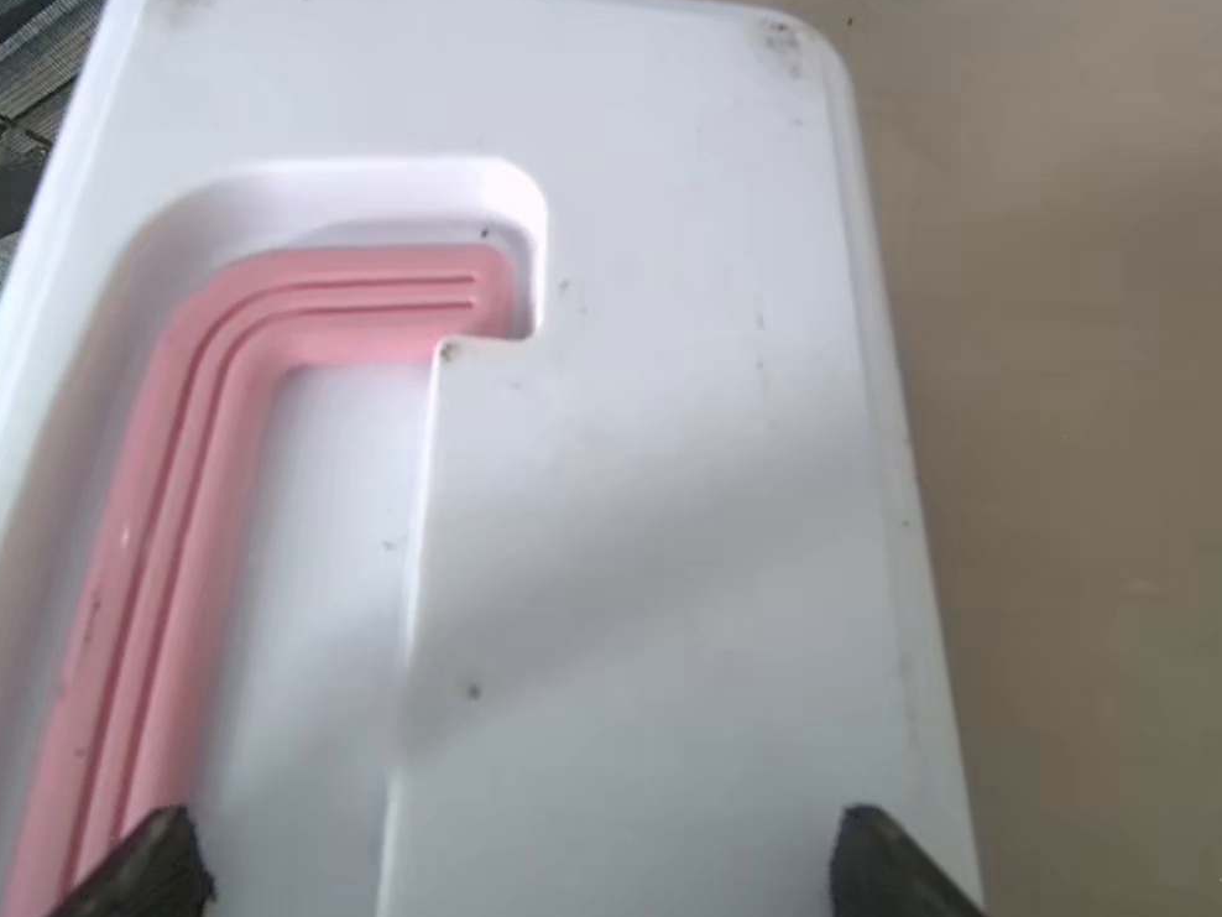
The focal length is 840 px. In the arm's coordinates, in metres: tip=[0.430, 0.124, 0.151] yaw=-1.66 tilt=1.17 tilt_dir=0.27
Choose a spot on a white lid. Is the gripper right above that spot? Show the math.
White lid: pixel (651, 428)
Where the gripper would land: (503, 868)
Error right in the picture ~ 0.022 m
Error up in the picture ~ 0.047 m
Picture right, in the arm's axes = (cos(yaw), sin(yaw)) = (cos(-1.66), sin(-1.66)) = (-0.089, -0.996)
Picture up, in the arm's axes = (-sin(yaw), cos(yaw)) = (0.996, -0.089)
Move = error right * picture right + error up * picture up = 0.022 * (-0.089, -0.996) + 0.047 * (0.996, -0.089) = (0.045, -0.026) m
Target = tip + move = (0.430, 0.124) + (0.045, -0.026) = (0.475, 0.098) m
Distance to move = sqrt(0.045**2 + (-0.026)**2) = 0.052 m
Lined up (within 0.02 m)? 0.052 >= 0.02, so no
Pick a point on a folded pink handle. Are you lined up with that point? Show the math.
Folded pink handle: pixel (162, 494)
Where the gripper would land: (503, 868)
Error right in the picture ~ -0.036 m
Error up in the picture ~ 0.044 m
Picture right, in the arm's axes = (cos(yaw), sin(yaw)) = (cos(-1.66), sin(-1.66)) = (-0.089, -0.996)
Picture up, in the arm's axes = (-sin(yaw), cos(yaw)) = (0.996, -0.089)
Move = error right * picture right + error up * picture up = -0.036 * (-0.089, -0.996) + 0.044 * (0.996, -0.089) = (0.047, 0.032) m
Target = tip + move = (0.430, 0.124) + (0.047, 0.032) = (0.477, 0.156) m
Distance to move = sqrt(0.047**2 + 0.032**2) = 0.057 m
Lined up (within 0.02 m)? 0.057 >= 0.02, so no
